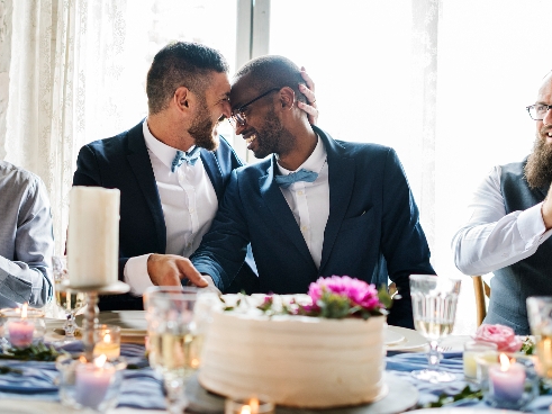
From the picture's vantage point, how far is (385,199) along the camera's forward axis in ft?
8.99

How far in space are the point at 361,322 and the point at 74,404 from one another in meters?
0.51

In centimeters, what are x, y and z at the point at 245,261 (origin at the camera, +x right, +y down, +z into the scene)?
(-14, 25, 291)

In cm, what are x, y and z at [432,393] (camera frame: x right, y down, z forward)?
(31, 37, 127)

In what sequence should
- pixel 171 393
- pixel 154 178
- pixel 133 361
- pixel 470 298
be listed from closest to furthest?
pixel 171 393 < pixel 133 361 < pixel 154 178 < pixel 470 298

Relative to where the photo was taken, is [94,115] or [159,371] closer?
[159,371]

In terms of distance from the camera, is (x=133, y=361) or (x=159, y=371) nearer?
(x=159, y=371)

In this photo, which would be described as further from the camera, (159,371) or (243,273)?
(243,273)

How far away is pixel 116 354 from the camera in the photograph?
1413 mm

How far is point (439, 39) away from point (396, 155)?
1.30 metres

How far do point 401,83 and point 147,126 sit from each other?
1.68 meters

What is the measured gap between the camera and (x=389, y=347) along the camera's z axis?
5.40ft

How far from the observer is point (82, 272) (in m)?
1.17

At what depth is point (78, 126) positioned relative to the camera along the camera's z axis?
3.84m

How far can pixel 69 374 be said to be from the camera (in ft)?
3.40

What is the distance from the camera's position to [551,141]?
9.50 feet

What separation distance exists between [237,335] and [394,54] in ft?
10.2

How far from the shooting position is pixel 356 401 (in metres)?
1.14

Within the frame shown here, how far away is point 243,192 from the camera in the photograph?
287 cm

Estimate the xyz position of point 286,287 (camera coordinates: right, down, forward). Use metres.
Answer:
(0.04, 0.35, 2.74)

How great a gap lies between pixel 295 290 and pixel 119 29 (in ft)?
7.02

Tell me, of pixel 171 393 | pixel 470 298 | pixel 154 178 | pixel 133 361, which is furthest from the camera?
pixel 470 298

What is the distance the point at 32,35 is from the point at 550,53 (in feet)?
10.3
